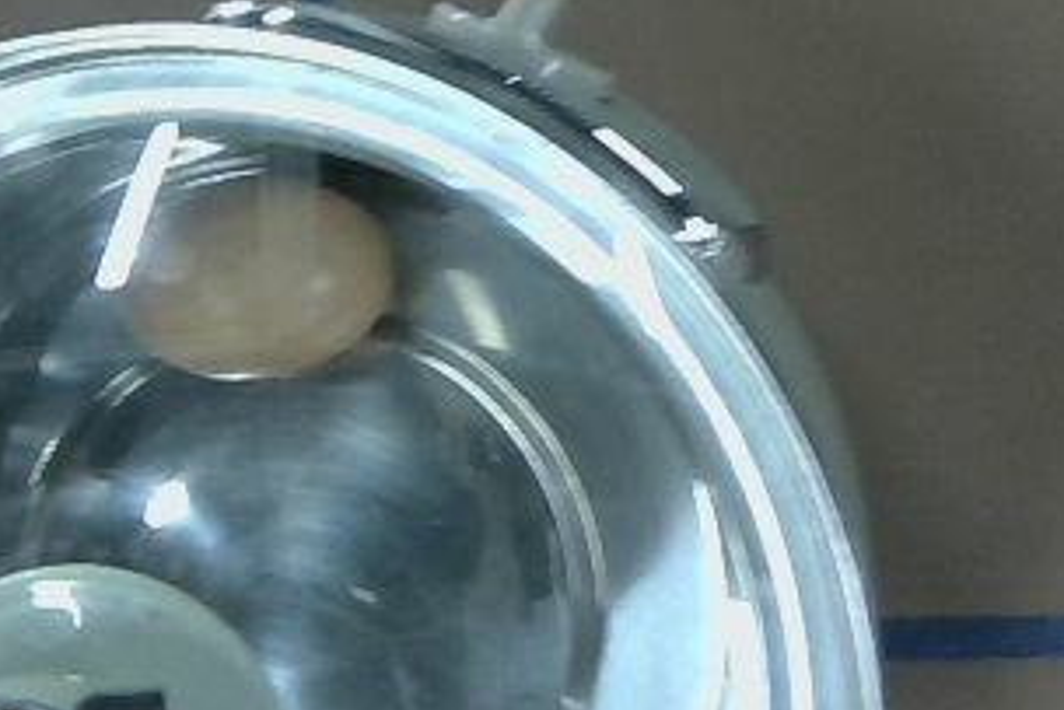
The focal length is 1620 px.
What does the egg @ (264, 271) measure across?
About 56 millimetres
Give the depth of the egg @ (264, 271) relative to the camera.
About 341 millimetres
